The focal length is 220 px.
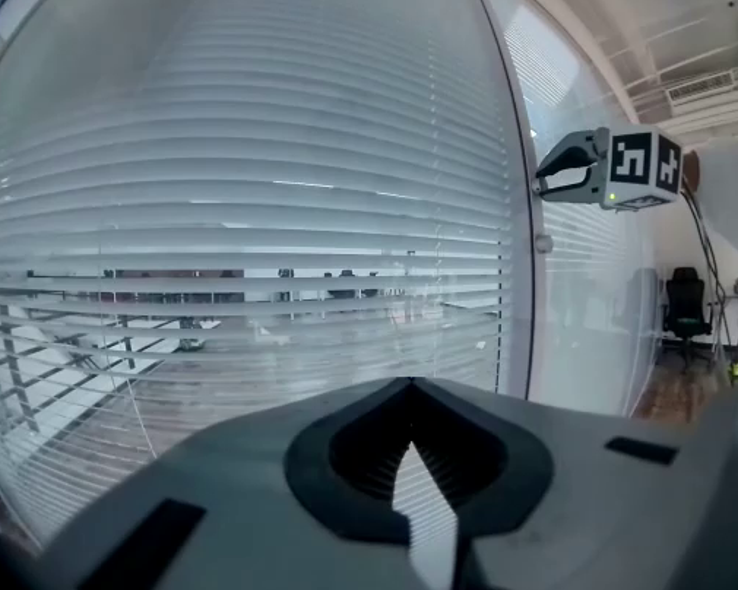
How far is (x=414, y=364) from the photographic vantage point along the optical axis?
0.880 ft

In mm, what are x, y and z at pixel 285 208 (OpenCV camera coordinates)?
(-87, -86, 212)

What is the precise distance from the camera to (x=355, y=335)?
24.6 cm

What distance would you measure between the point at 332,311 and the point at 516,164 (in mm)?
375

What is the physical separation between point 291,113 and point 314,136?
4.0 cm

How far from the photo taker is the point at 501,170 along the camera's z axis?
0.932 ft

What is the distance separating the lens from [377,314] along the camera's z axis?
251 millimetres

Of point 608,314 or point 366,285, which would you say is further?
point 608,314

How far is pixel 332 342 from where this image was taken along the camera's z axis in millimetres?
239

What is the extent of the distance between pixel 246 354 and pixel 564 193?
45.4 centimetres

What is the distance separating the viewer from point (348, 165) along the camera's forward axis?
22.3cm

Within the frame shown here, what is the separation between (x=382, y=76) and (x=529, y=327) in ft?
1.470

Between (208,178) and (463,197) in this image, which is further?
(463,197)

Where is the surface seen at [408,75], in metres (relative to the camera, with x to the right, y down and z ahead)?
(0.045, -0.317, 0.224)

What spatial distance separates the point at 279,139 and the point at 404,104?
172 mm

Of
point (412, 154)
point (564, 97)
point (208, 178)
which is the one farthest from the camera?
point (564, 97)

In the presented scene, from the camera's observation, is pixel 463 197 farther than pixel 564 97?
No

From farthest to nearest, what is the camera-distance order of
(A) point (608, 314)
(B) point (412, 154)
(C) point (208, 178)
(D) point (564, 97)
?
(A) point (608, 314)
(D) point (564, 97)
(B) point (412, 154)
(C) point (208, 178)

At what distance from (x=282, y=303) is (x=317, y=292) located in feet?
0.120

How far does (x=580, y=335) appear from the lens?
1.270 feet

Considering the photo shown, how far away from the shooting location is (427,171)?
9.86 inches

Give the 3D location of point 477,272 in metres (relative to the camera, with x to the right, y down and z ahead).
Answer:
(0.152, -0.030, 0.286)

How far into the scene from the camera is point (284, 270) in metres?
0.219
